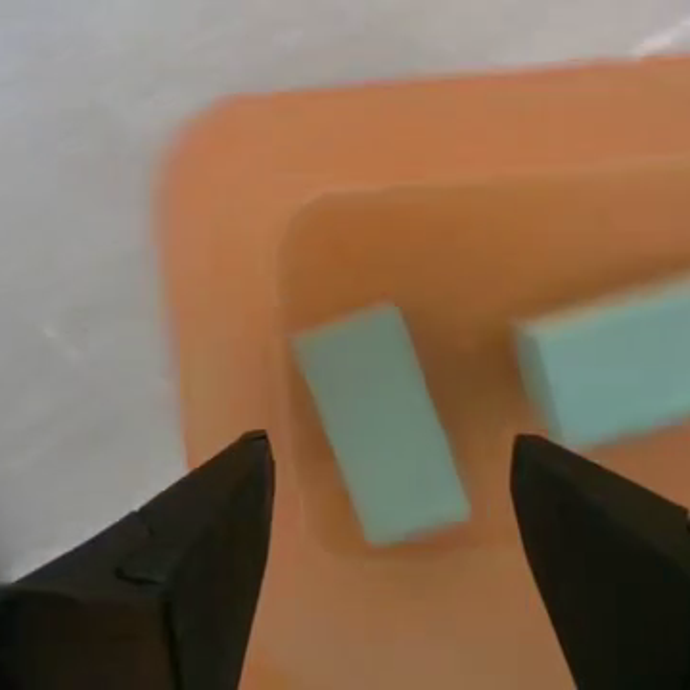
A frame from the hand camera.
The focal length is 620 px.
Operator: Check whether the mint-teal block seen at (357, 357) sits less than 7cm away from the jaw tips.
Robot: Yes.
